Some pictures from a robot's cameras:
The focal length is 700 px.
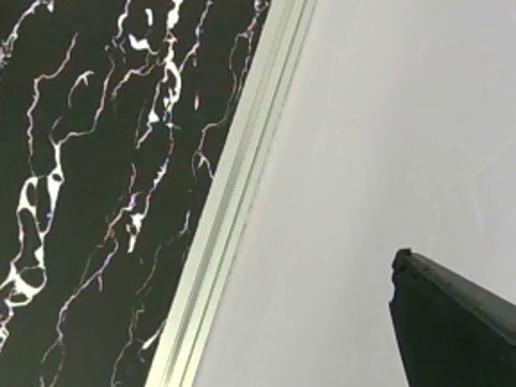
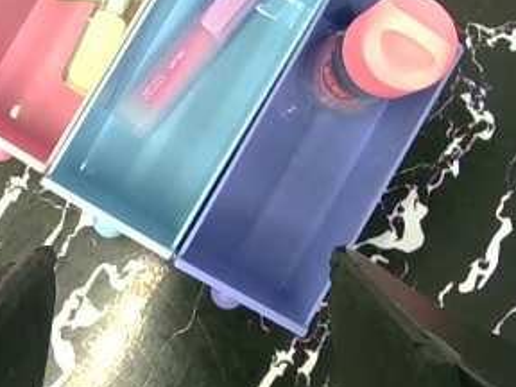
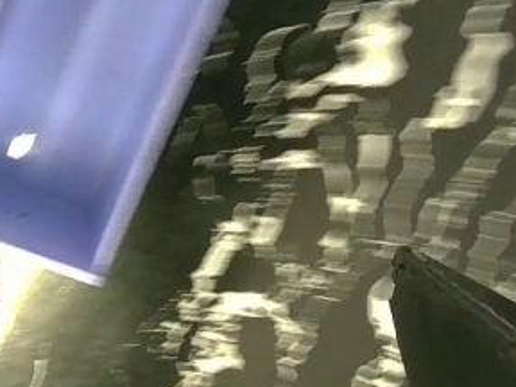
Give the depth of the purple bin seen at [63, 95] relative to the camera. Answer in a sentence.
The purple bin seen at [63, 95] sits about 12.5 in away.
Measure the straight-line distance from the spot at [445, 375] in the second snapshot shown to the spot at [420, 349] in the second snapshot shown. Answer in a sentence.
My estimate is 0.3 in.
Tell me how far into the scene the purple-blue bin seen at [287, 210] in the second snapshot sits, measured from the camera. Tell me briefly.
Approximately 16.6 in.
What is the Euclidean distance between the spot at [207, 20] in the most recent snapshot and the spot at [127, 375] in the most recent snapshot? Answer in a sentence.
They're about 7.2 in apart.
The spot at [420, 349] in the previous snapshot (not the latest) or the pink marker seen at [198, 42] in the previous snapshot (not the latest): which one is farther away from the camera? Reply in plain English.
The pink marker seen at [198, 42] in the previous snapshot (not the latest), by depth.
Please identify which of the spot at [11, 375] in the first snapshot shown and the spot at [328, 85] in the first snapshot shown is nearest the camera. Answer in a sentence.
The spot at [11, 375] in the first snapshot shown is nearer the lens.
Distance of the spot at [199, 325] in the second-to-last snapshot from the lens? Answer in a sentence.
I'd say 16.6 in.
